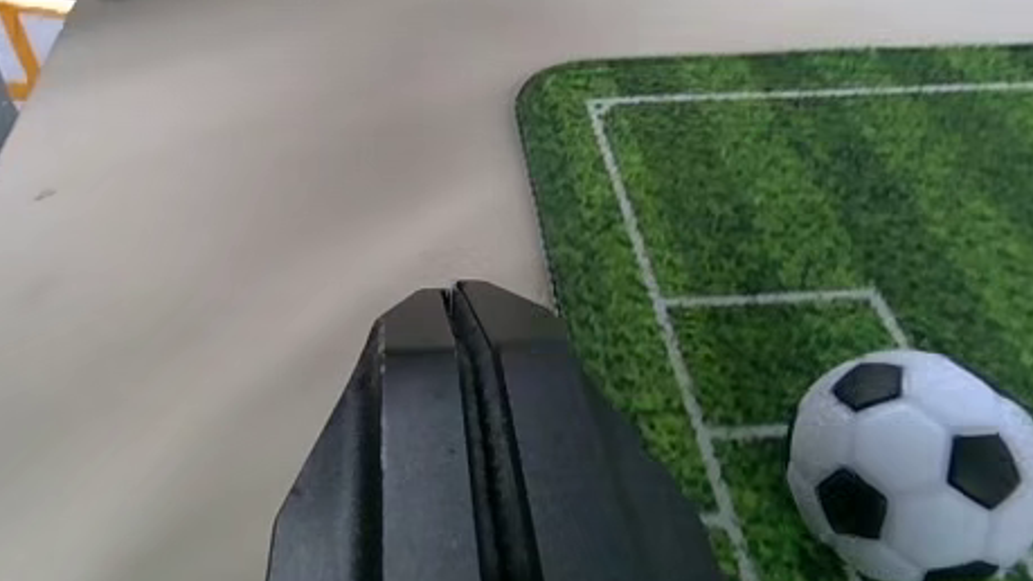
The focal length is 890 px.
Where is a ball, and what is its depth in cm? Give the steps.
Position in the image: (921, 471)
Endpoints: (853, 564), (981, 379)
Span in pixels = sqrt((981 - 853)**2 + (564 - 379)**2) = 225 px
True span ~ 2.3 cm
Depth = focal length * true span / span in pixels = 890 * 2.3 / 225 = 9.1 cm
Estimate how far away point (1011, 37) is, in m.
0.167
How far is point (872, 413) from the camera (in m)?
0.091
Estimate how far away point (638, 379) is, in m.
0.111
